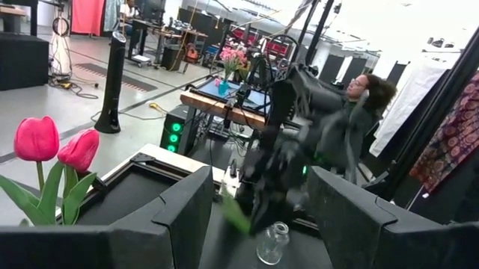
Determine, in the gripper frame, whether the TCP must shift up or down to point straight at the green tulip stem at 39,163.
down
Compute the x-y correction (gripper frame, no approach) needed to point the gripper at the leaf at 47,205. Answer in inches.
8.2 inches to the left; 3.8 inches down
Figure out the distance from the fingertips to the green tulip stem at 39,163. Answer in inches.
about 10.4 inches
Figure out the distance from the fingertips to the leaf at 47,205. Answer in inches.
about 10.0 inches
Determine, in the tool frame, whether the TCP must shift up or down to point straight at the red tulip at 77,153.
down
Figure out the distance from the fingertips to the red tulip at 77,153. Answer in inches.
about 8.7 inches
